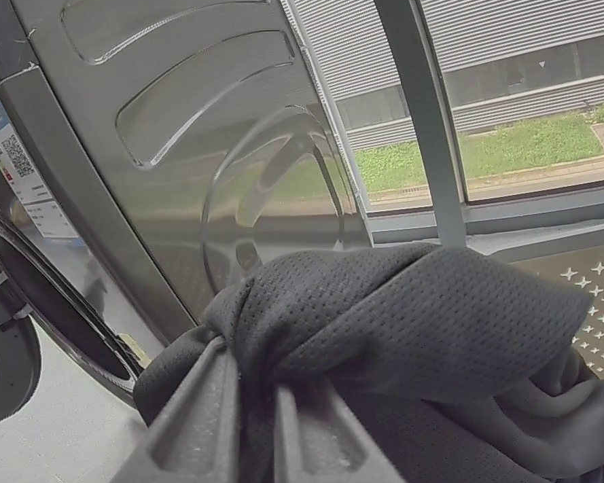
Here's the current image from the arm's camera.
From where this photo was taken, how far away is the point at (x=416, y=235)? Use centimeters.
100.6 cm.
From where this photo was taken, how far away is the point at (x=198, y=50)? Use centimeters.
27.2 cm.
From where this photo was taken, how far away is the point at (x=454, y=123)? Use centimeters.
84.3 cm.
